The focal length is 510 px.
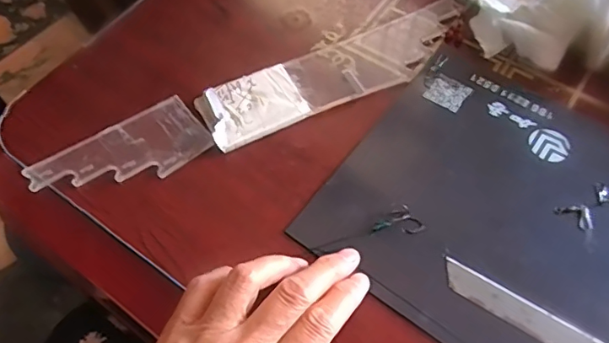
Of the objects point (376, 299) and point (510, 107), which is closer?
point (376, 299)

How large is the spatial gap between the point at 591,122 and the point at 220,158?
10.72 inches

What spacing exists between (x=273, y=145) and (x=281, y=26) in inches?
4.87

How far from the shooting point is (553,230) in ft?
1.104

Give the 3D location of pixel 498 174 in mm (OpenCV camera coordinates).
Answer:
(136, 2, 359)

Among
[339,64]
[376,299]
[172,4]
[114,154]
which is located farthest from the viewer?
[172,4]

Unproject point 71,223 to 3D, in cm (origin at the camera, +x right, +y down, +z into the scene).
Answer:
(-21.3, 4.8, 46.7)

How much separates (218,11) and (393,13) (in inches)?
6.10

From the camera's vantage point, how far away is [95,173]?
36.4 cm

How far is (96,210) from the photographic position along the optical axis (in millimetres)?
346

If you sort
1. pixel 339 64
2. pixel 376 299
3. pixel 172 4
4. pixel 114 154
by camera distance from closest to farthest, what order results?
pixel 376 299
pixel 114 154
pixel 339 64
pixel 172 4

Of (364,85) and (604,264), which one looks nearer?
(604,264)

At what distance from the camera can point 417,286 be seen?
0.315 meters

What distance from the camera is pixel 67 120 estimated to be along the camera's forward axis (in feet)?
1.251

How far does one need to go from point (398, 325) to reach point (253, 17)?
0.286 m

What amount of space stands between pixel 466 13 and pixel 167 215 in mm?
302

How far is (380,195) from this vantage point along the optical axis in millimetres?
348

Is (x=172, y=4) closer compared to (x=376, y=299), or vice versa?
(x=376, y=299)

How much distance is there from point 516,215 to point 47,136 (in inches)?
13.25

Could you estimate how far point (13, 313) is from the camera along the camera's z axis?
3.788 ft

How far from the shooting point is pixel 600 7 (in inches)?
15.73

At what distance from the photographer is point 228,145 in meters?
0.367

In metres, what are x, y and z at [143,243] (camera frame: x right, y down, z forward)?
(-0.104, 0.047, 0.332)
